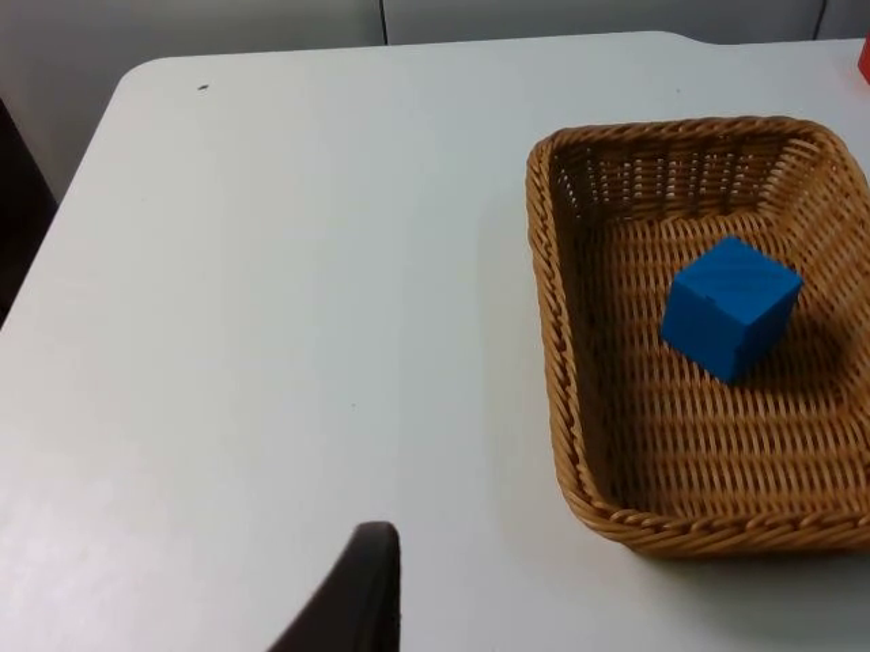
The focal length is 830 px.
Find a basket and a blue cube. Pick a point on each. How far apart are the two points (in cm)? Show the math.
Basket: at (551, 313), depth ≈ 45.1 cm
Blue cube: at (732, 307), depth ≈ 44.4 cm
Offset in the image plane ≈ 9.5 cm
Depth offset = 45.1 - 44.4 = 0.7 cm
Distance = sqrt(offset in the image plane^2 + depth offset^2) = sqrt(9.5^2 + 0.7^2) = 9.5 cm
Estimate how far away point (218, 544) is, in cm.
44.4
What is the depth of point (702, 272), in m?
0.46
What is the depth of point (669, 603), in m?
0.41
